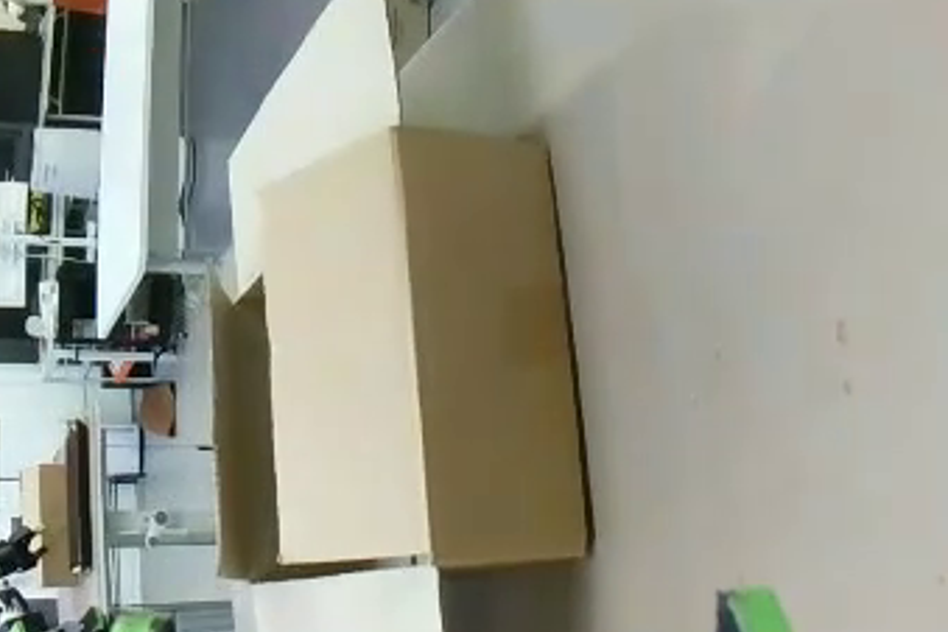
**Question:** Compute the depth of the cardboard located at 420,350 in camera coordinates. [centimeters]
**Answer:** About 52.6 cm from the camera.

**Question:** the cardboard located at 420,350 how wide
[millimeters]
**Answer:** Just about 179 mm.

